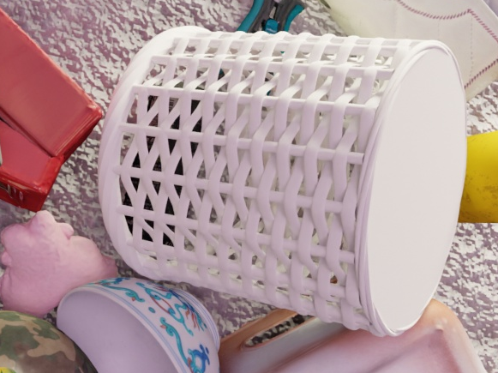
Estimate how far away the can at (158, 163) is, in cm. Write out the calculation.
Endpoints: (199, 86), (163, 244)
Actual size ≈ 13.0 cm
Size in pixels = √((199 − 163)² + (244 − 86)²) = 162 px
Focal length ≈ 790 px
Distance = focal length × actual size ÷ size in pixels = 790 × 13.0 ÷ 162 = 63.4 cm
